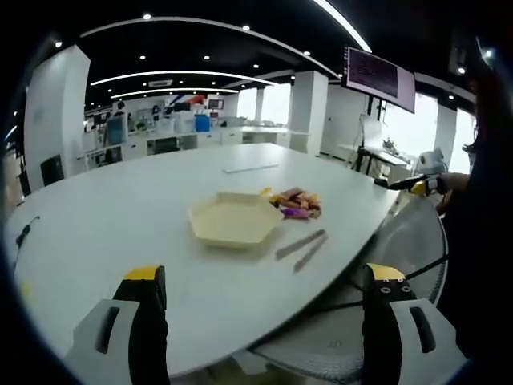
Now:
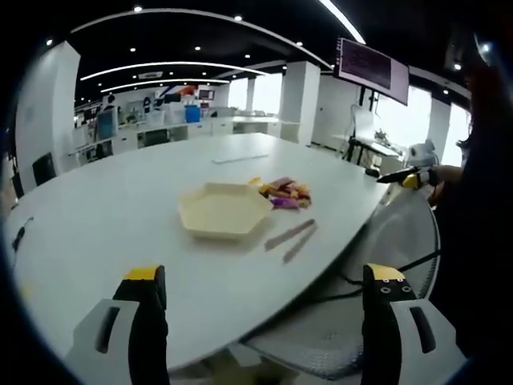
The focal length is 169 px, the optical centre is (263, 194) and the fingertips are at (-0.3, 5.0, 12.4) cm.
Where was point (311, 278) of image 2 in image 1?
[321, 287]
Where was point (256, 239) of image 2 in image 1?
[267, 248]
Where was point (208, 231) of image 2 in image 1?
[220, 240]
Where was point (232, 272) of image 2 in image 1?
[243, 280]
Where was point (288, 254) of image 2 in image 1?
[299, 264]
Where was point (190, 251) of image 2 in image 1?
[200, 259]
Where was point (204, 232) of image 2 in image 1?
[216, 240]
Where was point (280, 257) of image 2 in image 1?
[290, 266]
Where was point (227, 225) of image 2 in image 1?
[238, 234]
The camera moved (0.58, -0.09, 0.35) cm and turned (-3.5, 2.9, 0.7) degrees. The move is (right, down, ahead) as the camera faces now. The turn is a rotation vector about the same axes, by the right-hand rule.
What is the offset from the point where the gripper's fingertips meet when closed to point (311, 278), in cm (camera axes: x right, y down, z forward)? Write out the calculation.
Same point in image 1: (321, 287)
Lens distortion: too large to triangulate
Depth by eye ≈ 24.9 cm
Right of the camera ≈ 7.9 cm
Down from the camera ≈ 13.9 cm
From the fingertips = (right, down, depth) - fingertips = (7.9, 13.9, 24.9) - (-0.3, 5.0, 12.4) = (8.2, 8.9, 12.5) cm
Is that point where the fingertips would close? no
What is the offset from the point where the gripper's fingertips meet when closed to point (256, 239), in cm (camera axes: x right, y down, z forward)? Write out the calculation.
Same point in image 1: (267, 248)
Lens distortion: small
Without the rotation = (267, 248) rotated by (3.5, -2.9, -0.7) degrees = (259, 237)
Shift in x = 259 - 256 = 3 px, too small to triangulate
Depth by eye ≈ 32.4 cm
Right of the camera = (x - centre x) · depth / focal length = (256 - 263) · 32.4 / 169 = -1.3 cm
Down from the camera = (y - centre y) · depth / focal length = (239 - 194) · 32.4 / 169 = 8.6 cm
From the fingertips = (right, down, depth) - fingertips = (-1.3, 8.6, 32.4) - (-0.3, 5.0, 12.4) = (-1.0, 3.6, 20.0) cm
Is that point where the fingertips would close? no
